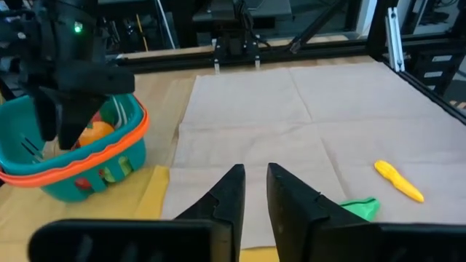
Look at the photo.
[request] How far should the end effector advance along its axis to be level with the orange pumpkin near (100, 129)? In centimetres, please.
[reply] Around 24.7 cm.
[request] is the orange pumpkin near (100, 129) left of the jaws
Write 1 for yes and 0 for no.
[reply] 1
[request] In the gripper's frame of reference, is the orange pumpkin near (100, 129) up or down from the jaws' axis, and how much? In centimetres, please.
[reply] Down 6.4 cm.
